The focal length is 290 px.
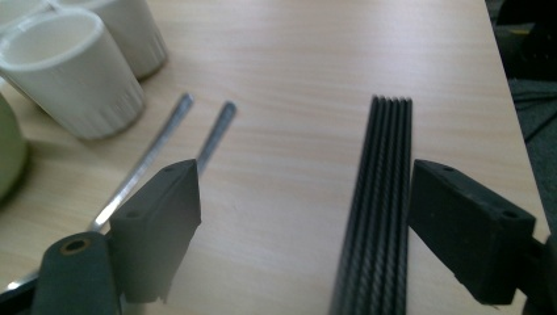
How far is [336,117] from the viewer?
209 millimetres

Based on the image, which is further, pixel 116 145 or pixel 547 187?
pixel 547 187

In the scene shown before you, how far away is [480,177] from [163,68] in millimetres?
261

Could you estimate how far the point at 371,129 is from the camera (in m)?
0.20

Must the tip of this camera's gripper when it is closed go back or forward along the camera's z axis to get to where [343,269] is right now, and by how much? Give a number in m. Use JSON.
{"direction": "forward", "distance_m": 0.035}

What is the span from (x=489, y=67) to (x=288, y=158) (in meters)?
0.18

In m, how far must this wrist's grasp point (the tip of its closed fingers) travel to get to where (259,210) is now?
0.07

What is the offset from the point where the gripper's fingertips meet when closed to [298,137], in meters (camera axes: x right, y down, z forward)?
(0.006, -0.020, 0.089)

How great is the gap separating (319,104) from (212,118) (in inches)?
3.27

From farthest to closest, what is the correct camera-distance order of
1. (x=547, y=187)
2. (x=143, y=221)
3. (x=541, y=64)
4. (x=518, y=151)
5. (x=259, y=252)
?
(x=541, y=64)
(x=547, y=187)
(x=518, y=151)
(x=259, y=252)
(x=143, y=221)

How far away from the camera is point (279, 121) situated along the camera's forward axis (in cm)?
21.2

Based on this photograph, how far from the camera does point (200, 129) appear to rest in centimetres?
21.4

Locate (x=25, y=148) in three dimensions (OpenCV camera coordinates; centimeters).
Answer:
(-17.7, -0.5, 19.8)

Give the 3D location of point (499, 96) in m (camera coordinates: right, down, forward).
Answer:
(0.163, -0.044, 0.208)

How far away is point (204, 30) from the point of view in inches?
11.47

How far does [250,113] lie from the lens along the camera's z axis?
21.9cm

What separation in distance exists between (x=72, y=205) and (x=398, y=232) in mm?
202

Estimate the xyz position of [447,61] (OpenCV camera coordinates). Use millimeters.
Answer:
(141, -79, 235)

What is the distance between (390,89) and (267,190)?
12.7 cm

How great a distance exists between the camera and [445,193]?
76 millimetres

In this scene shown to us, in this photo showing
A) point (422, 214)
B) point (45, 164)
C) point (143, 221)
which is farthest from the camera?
point (45, 164)

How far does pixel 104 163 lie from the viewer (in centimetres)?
20.3

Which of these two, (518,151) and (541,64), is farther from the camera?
(541,64)

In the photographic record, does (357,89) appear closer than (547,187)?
Yes

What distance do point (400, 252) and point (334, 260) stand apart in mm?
34

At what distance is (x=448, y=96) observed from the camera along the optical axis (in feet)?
0.70

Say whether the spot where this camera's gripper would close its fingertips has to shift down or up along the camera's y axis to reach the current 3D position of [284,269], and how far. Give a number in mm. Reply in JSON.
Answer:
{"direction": "down", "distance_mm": 54}
